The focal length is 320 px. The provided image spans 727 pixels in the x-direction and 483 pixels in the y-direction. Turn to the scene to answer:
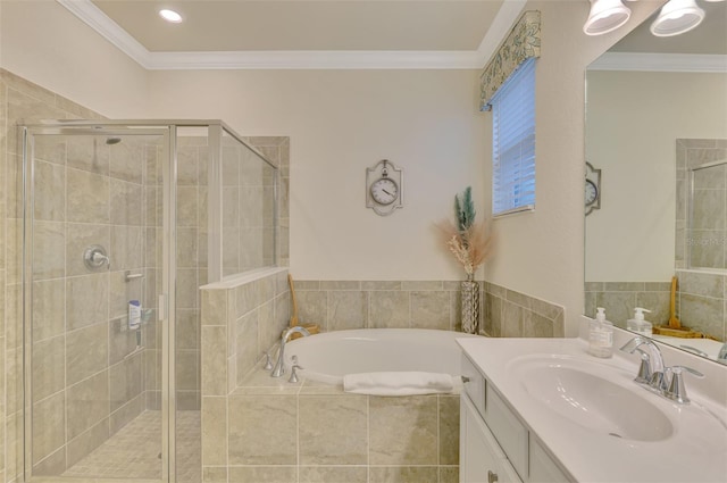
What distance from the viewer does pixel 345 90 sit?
245 centimetres

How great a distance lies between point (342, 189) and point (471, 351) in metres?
1.64

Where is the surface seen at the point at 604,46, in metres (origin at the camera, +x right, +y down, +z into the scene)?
(0.90, -0.73, 1.21)

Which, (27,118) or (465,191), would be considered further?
(465,191)

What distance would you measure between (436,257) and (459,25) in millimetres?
1554

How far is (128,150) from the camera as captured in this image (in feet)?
5.54

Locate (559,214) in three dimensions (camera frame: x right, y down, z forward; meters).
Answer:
(0.90, -0.13, 1.49)

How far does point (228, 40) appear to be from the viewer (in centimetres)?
225

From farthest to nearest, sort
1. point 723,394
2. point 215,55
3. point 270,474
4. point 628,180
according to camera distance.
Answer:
point 215,55, point 270,474, point 628,180, point 723,394

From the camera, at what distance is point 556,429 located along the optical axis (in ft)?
2.17

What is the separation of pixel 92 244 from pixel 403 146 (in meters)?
2.03

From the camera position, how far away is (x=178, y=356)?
1737 millimetres

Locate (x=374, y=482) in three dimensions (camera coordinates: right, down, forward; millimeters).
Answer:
(49, 1085, 1461)

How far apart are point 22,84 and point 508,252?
9.03ft

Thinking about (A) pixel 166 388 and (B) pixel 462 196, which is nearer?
(A) pixel 166 388

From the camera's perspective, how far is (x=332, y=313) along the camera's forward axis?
8.10ft

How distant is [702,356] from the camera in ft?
2.77

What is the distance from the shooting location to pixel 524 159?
6.15 ft

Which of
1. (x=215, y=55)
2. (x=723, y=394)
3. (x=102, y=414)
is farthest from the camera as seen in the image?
(x=215, y=55)

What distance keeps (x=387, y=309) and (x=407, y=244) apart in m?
0.51

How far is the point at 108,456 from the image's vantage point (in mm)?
1701

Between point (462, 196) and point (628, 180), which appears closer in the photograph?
point (628, 180)

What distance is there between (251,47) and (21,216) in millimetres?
1715
